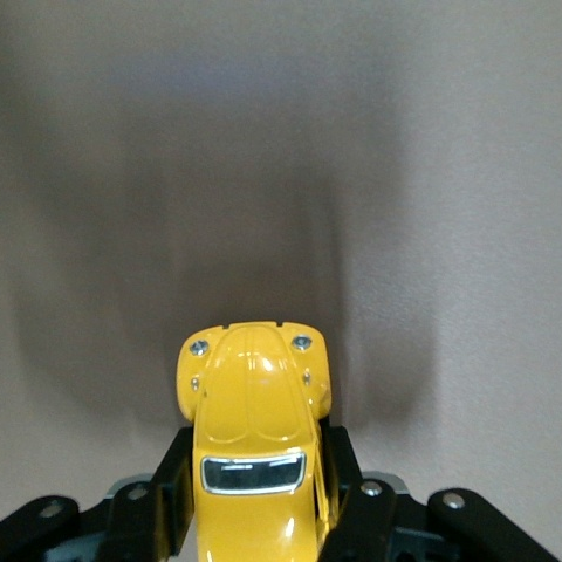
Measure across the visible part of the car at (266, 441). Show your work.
Real size ≈ 3.5 cm
Edges: (193, 443), (319, 441)
Size in the image = √((319 − 193)² + (443 − 441)²) = 126 px
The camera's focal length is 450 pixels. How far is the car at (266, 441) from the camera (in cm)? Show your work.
Depth = focal length × real size / size in the image = 450 × 3.5 / 126 = 12.5 cm
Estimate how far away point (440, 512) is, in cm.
10.4
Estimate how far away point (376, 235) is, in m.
0.15
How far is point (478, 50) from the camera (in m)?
0.13
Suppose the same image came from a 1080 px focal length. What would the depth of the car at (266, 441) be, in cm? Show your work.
Depth = focal length × real size / size in the image = 1080 × 3.5 / 126 = 30.0 cm
